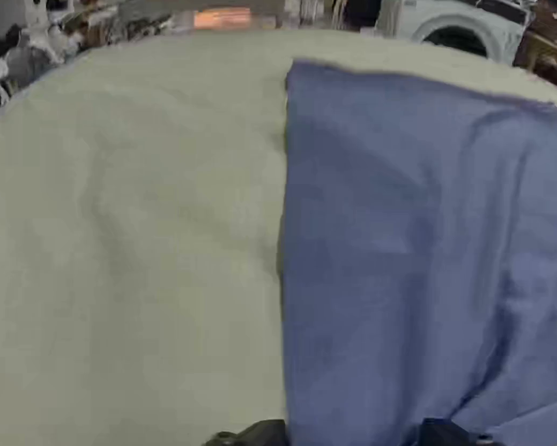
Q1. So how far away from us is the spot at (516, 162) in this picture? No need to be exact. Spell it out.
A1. nine inches

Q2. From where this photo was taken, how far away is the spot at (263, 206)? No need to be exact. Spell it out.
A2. seven inches

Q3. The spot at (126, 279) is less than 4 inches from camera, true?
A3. no

